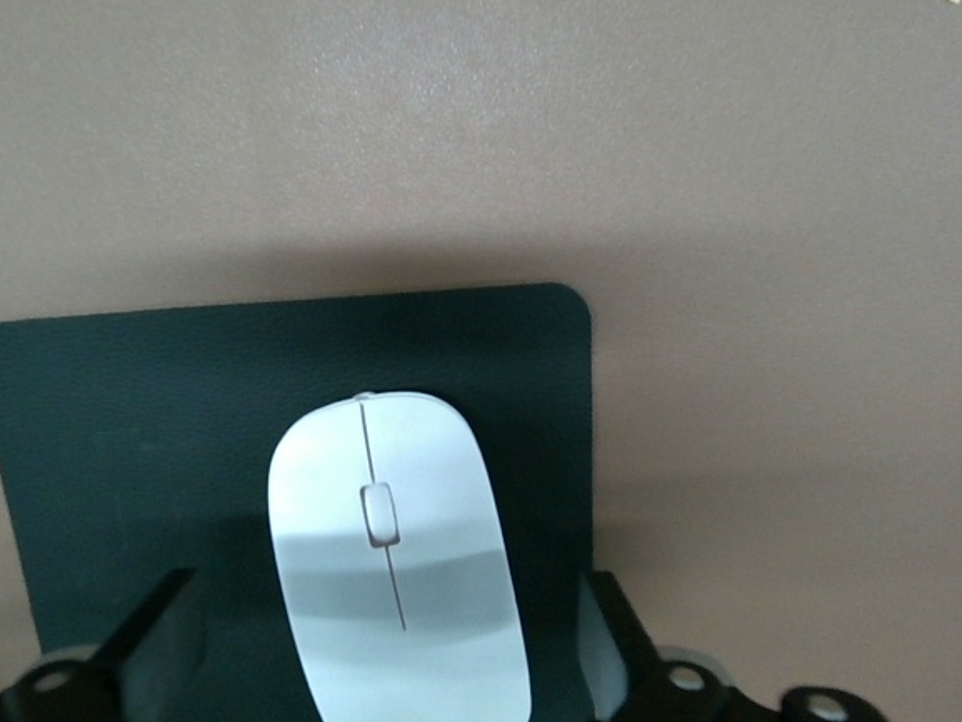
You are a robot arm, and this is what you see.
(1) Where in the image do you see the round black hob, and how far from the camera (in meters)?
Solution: no round black hob visible
